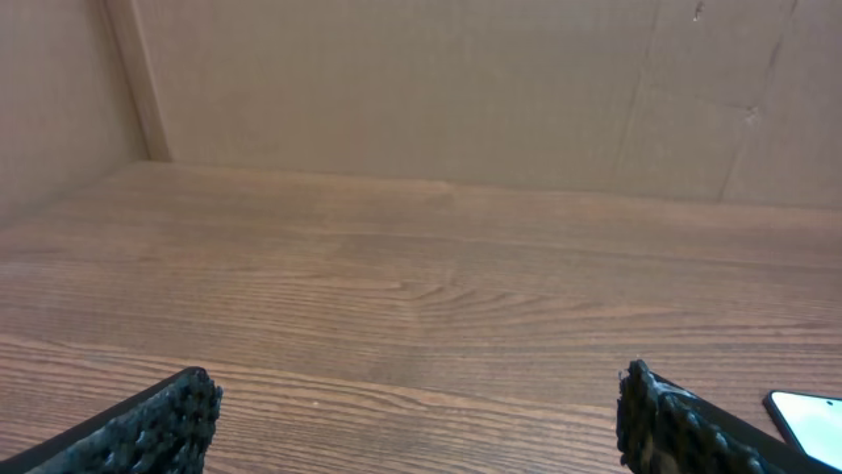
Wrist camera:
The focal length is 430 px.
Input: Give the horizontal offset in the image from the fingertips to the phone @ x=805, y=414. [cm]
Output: Right: 25.2 centimeters.
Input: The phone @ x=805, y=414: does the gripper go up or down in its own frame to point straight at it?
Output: Down.
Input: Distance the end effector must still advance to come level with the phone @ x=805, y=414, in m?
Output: 0.129 meters.
